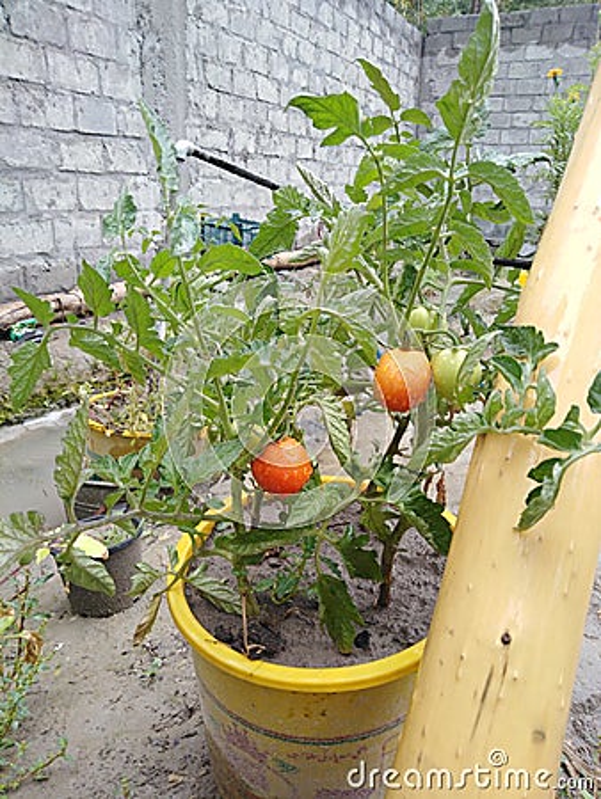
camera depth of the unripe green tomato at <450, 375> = 1021 mm
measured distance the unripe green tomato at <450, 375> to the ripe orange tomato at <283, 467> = 198 mm
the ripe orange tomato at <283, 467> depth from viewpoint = 977 mm
